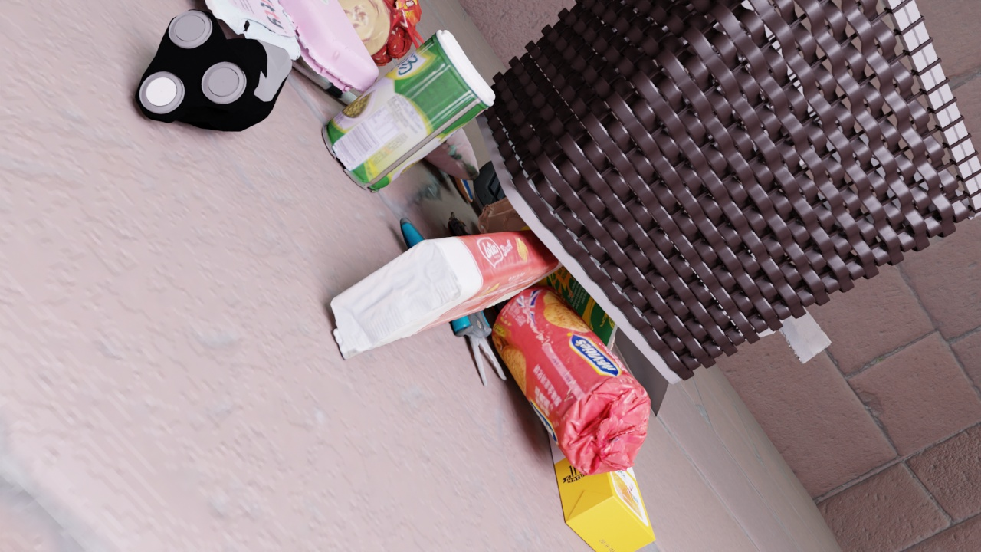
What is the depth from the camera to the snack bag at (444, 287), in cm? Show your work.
Opposite edges: (333, 331), (551, 252)
Physical size across the view: about 15.2 cm
Apparent size = sqrt((551 - 333)^2 + (331 - 252)^2) = 232 px
Focal length: about 700 px
Distance = focal length * physical size / apparent size = 700 * 15.2 / 232 = 45.9 cm
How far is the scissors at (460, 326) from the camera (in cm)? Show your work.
Opposite edges: (415, 227), (498, 375)
Physical size across the view: about 13.5 cm
Apparent size = sqrt((498 - 415)^2 + (375 - 227)^2) = 170 px
Distance = focal length * physical size / apparent size = 700 * 13.5 / 170 = 55.6 cm
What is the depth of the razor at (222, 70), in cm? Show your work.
Opposite edges: (156, 52), (273, 109)
Physical size across the view: about 7.4 cm
Apparent size = sqrt((273 - 156)^2 + (109 - 52)^2) = 130 px
Distance = focal length * physical size / apparent size = 700 * 7.4 / 130 = 39.8 cm
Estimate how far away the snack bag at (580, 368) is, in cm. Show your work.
Opposite edges: (518, 293), (633, 465)
Physical size across the view: about 15.7 cm
Apparent size = sqrt((633 - 518)^2 + (465 - 293)^2) = 207 px
Distance = focal length * physical size / apparent size = 700 * 15.7 / 207 = 53.1 cm
